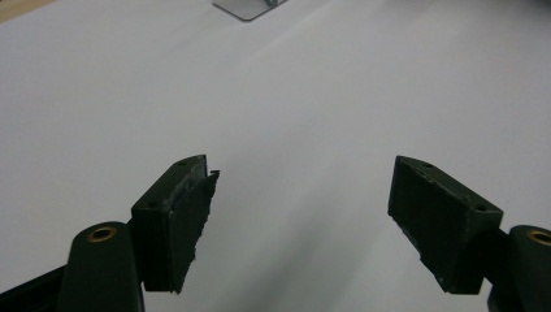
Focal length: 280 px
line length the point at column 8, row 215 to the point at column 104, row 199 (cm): 5.8
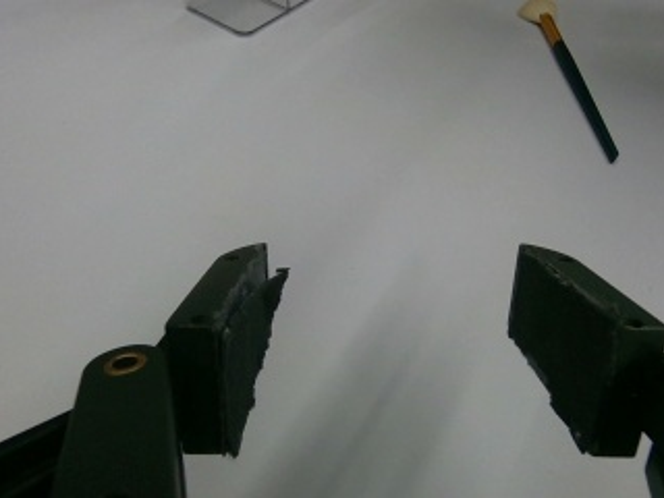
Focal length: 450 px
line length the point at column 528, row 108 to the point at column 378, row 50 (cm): 10.3
